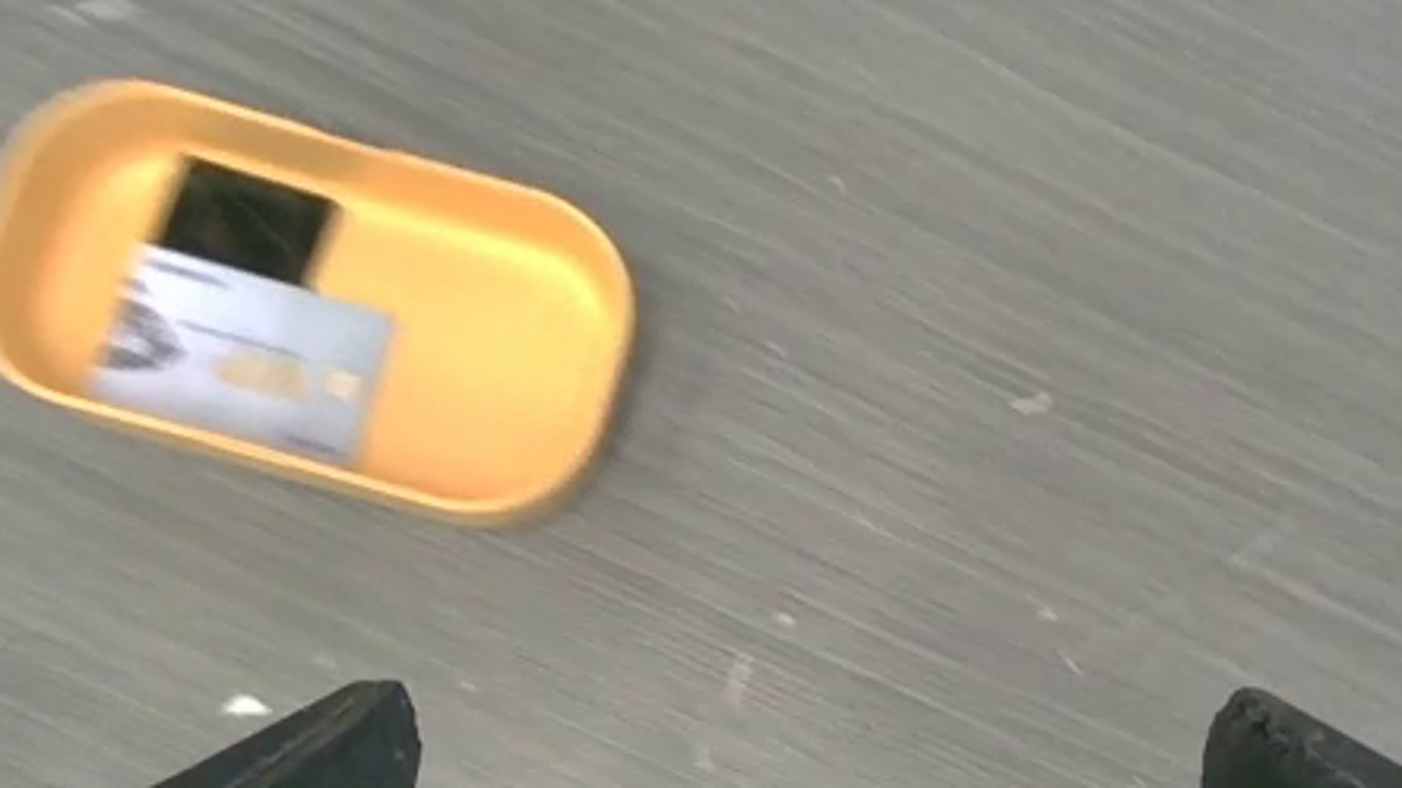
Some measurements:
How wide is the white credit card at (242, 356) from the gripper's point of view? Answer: 5.1 cm, roughly.
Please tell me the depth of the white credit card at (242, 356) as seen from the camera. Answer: Its depth is about 43.6 cm.
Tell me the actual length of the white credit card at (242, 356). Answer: Approximately 8.4 cm.
